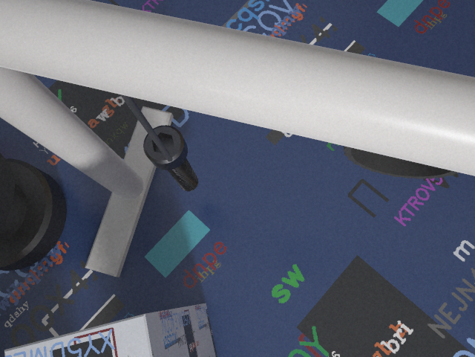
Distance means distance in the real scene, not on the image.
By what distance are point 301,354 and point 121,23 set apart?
0.31 m

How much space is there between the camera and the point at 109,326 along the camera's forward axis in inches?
6.74

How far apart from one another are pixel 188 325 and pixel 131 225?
0.454ft

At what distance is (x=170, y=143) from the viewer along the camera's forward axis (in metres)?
0.25

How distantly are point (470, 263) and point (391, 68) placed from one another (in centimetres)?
30.8

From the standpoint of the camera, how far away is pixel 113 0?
0.45 m

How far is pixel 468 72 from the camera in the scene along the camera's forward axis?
0.40 meters

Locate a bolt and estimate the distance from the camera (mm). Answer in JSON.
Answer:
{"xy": [176, 153], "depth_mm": 242}

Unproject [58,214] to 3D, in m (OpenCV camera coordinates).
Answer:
(-0.160, 0.032, 0.366)

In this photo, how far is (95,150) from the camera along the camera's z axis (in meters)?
0.27

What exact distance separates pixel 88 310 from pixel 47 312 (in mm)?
37

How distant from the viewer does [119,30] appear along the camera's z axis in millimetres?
116

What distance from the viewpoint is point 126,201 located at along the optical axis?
0.37m

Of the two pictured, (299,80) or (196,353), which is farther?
(196,353)

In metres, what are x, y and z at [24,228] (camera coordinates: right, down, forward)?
(-0.182, 0.043, 0.348)

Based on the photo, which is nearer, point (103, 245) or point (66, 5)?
point (66, 5)

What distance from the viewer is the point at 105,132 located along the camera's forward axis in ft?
1.33

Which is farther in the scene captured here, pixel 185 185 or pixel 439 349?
pixel 439 349
